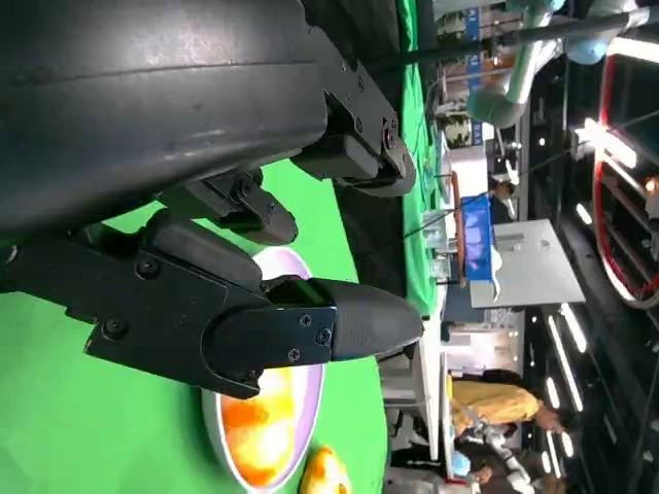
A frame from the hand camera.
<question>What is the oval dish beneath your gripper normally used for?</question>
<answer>Holding or serving food</answer>
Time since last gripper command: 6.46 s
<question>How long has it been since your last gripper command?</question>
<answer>It has been 6.46 s since my last gripper command.</answer>
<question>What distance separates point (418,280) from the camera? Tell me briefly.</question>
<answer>The estimated depth of point (418,280) from the camera is 107.8 cm.</answer>
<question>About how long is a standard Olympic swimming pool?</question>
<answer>A standard Olympic swimming pool is 50 metres long.</answer>
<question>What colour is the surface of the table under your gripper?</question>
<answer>Bright green</answer>
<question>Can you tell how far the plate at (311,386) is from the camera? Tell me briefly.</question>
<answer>The plate at (311,386) is at a depth of 42.0 cm.</answer>
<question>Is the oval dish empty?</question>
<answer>No, there are orange and yellow items in it.</answer>
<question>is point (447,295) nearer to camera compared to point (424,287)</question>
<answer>nope</answer>
